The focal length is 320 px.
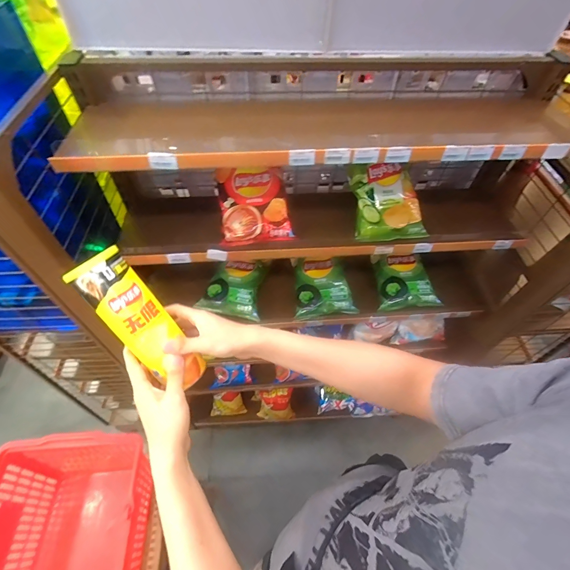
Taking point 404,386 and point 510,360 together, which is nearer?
point 404,386

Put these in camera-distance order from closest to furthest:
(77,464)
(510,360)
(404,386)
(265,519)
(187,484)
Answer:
(187,484) < (404,386) < (77,464) < (510,360) < (265,519)

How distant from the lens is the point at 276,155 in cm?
51.4

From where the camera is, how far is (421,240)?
75.3 centimetres

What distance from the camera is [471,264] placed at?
1.058 meters

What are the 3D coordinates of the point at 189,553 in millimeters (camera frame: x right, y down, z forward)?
(-101, 284, 343)

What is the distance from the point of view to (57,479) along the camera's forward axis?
81.5 centimetres

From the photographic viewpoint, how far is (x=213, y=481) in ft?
4.891

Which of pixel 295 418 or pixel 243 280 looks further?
pixel 295 418

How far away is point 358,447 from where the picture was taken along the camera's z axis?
1.569 meters

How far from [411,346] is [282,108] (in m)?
0.934

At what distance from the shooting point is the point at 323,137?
75.9 centimetres

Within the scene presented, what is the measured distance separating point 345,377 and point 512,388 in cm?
20.3

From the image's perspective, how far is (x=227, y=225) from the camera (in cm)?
69.1

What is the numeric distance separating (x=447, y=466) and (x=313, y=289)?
0.596 meters

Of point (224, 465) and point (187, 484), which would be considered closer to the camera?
point (187, 484)

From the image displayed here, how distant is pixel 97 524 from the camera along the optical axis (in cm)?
82.7

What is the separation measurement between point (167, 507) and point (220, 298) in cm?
52.7

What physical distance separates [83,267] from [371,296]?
812mm

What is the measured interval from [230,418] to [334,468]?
1.838 feet

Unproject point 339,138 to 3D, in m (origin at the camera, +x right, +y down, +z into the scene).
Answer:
(0.128, -0.343, 0.759)

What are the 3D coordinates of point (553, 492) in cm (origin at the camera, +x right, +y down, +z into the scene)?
(18.0, 13.9, 21.7)

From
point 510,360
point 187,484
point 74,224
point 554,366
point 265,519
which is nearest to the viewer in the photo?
point 554,366
